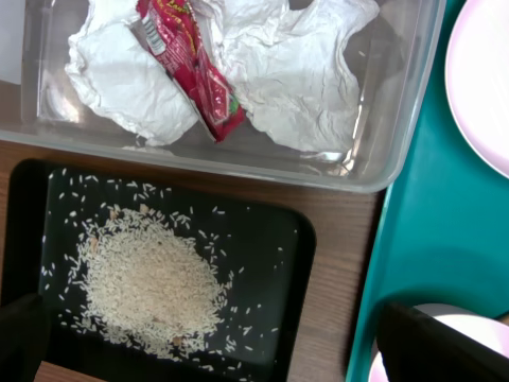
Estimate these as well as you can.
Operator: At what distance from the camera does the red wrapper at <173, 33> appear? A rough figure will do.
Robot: 0.27 m.
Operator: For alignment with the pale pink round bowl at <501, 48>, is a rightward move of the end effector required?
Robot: Yes.
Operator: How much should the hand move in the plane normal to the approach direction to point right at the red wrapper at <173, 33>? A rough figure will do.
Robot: Left by 0.03 m and up by 0.07 m.
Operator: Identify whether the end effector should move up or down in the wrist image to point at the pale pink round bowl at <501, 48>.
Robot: Up.
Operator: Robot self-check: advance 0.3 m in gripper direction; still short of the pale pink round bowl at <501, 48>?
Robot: No.
